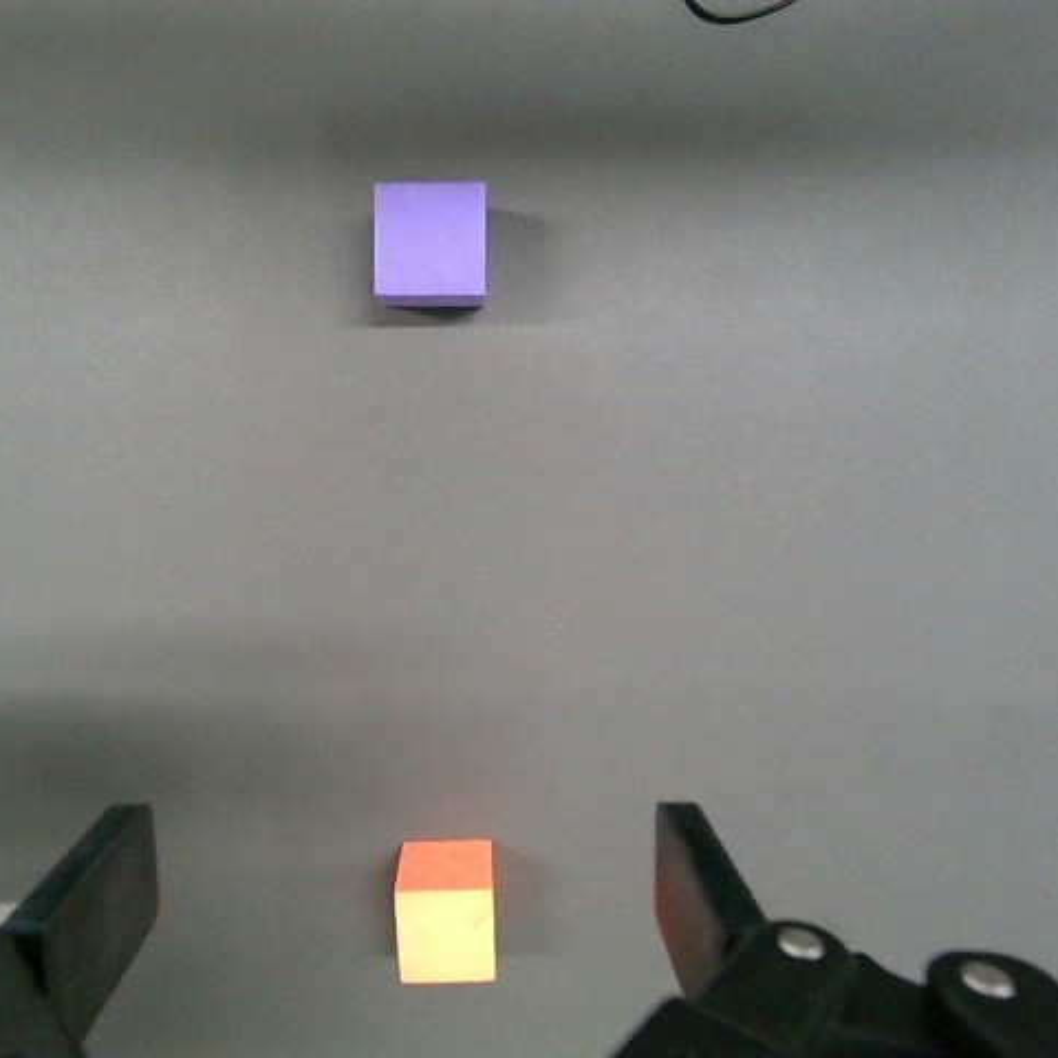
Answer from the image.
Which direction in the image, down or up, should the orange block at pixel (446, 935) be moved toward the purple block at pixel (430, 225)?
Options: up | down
up
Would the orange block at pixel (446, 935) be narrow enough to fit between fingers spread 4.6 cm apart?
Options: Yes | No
No
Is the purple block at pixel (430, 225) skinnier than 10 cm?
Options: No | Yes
Yes
